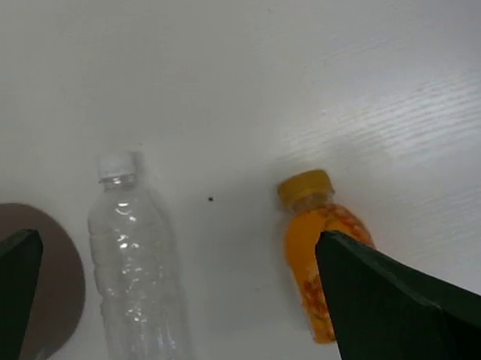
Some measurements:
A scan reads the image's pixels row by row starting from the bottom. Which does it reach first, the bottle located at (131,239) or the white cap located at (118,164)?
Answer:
the bottle
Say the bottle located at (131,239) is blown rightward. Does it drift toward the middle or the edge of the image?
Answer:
the middle
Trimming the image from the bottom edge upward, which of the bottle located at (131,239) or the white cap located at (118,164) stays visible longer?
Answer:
the white cap
